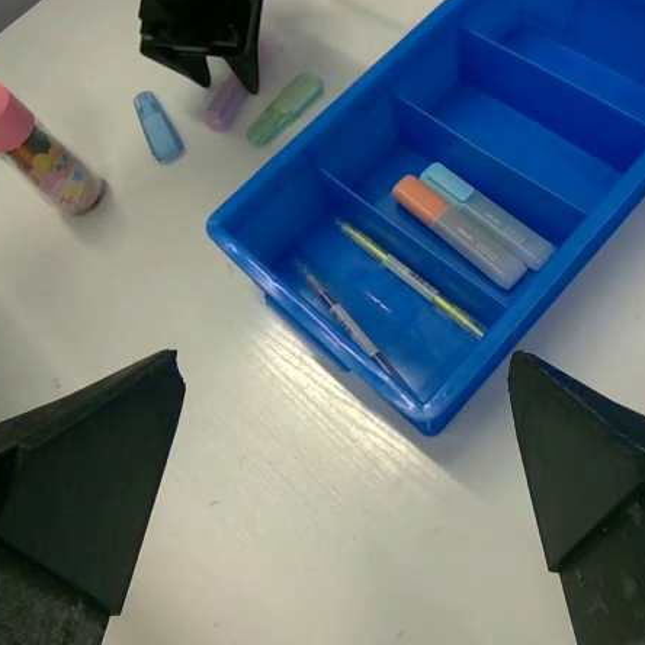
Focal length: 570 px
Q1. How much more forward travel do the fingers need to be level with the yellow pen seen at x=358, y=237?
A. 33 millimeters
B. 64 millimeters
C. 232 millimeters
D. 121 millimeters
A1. C.

